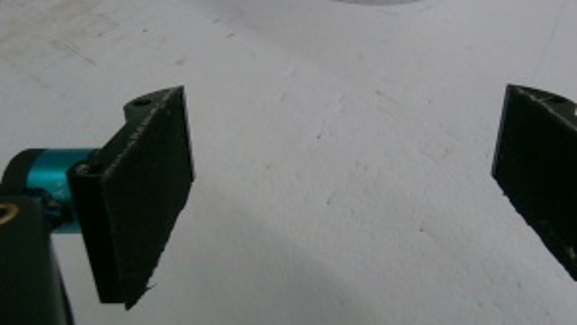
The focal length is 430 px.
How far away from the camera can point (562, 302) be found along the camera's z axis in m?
0.153

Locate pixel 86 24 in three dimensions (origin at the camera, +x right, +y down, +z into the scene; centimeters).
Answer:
(-10.4, -7.1, 22.1)

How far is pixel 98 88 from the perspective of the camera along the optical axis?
0.196m

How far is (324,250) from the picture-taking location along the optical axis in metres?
0.159

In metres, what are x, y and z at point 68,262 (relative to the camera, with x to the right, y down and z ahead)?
(-0.072, 0.033, 0.147)

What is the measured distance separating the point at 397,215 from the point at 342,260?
31 millimetres

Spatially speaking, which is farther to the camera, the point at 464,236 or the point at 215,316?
the point at 464,236

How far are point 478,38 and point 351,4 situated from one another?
3.07 inches

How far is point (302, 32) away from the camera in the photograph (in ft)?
0.767

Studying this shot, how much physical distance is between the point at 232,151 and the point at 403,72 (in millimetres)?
102

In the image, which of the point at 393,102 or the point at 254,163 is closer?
the point at 254,163

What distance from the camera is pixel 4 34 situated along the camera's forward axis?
0.212m

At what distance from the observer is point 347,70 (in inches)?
8.61

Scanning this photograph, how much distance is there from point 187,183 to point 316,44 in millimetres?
141

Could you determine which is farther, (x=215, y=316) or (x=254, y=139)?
(x=254, y=139)

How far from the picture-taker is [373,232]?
165 mm

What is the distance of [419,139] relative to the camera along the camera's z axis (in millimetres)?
195

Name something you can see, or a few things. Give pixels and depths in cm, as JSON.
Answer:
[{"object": "white table cover", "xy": [306, 177], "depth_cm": 17.7}]
